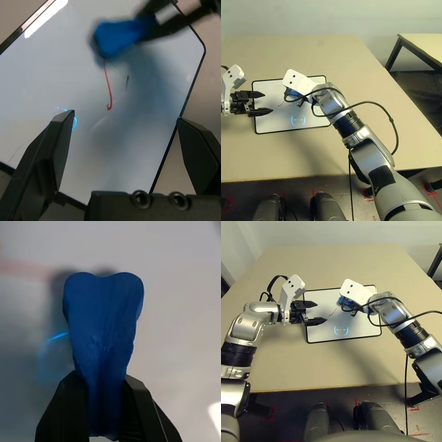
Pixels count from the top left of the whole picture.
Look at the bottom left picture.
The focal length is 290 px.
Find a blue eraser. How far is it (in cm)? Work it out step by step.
Location: (103, 352)
Endpoints: (103, 276), (103, 435)
Apparent size = 435 - 276 = 159 px
True size ≈ 7.1 cm
Distance from the camera = focal length · true size / apparent size = 290 · 7.1 / 159 = 12.9 cm
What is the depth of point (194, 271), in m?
0.16
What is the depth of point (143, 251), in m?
0.16
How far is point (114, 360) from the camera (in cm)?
11.8
